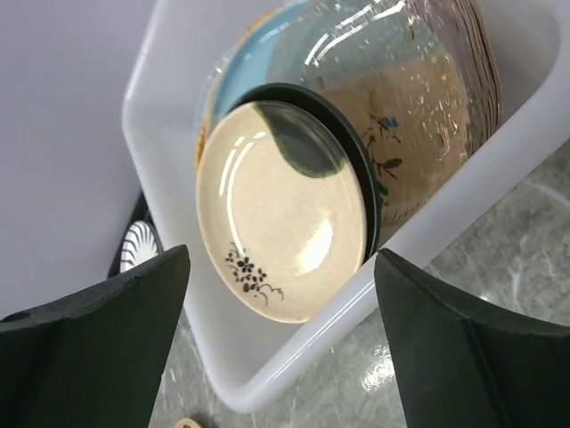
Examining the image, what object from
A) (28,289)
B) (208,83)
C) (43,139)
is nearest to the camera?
(208,83)

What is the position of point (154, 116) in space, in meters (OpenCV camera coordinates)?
(-0.173, -0.121, 0.439)

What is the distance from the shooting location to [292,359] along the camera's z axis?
0.659 ft

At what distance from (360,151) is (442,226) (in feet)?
0.206

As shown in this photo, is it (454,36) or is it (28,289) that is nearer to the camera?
(454,36)

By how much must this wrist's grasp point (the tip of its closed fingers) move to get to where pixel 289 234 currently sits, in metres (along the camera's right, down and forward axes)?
(0.004, -0.003, 0.097)

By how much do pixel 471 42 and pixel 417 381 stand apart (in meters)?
0.169

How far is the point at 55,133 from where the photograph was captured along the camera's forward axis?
1.696ft

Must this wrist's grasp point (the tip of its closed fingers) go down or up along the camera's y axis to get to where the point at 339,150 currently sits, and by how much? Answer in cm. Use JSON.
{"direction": "up", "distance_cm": 5.3}

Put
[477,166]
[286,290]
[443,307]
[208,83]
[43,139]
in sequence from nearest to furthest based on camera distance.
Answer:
[443,307] → [477,166] → [286,290] → [208,83] → [43,139]

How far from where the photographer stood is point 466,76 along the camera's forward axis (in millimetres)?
190

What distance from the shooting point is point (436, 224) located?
14.6 cm

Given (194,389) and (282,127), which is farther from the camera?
(194,389)

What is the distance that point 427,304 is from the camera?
0.294 ft

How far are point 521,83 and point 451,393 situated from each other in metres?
0.223

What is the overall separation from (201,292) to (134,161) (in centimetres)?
19.1

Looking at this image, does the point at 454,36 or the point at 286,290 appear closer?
the point at 454,36

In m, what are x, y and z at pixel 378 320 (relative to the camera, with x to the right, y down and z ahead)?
(0.076, 0.095, 0.305)

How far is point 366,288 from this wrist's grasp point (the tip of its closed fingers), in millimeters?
50

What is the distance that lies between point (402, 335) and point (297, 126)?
140 millimetres

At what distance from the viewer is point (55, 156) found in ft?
1.779

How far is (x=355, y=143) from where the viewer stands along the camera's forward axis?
188 mm

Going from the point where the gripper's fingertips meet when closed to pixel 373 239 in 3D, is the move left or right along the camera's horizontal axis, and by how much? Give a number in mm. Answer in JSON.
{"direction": "right", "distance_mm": 50}

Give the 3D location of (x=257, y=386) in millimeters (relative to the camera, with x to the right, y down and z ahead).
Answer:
(-22, 112, 224)

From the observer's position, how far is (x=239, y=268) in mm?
280

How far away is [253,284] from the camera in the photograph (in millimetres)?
272

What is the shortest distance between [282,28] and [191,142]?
0.233 meters
